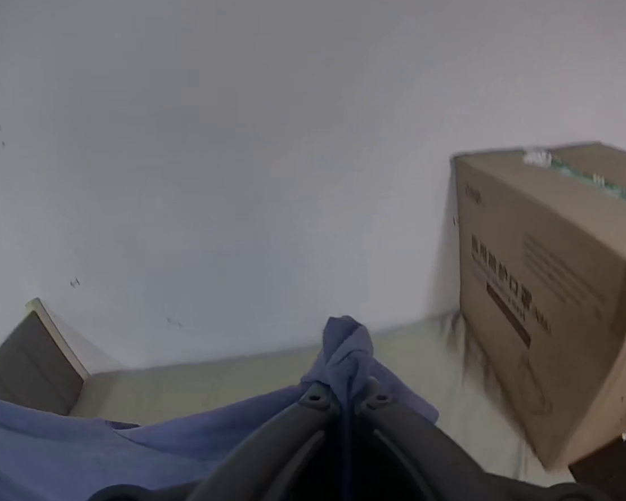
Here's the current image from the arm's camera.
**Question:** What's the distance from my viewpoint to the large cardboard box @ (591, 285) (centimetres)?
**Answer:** about 32.3 centimeters

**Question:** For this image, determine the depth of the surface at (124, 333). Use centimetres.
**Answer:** about 101.4 centimeters

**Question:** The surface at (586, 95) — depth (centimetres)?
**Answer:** about 65.2 centimeters

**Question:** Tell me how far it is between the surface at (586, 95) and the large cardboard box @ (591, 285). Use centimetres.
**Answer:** about 76.0 centimeters

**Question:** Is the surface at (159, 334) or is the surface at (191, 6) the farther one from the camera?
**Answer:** the surface at (159, 334)

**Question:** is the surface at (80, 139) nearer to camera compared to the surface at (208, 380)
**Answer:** yes

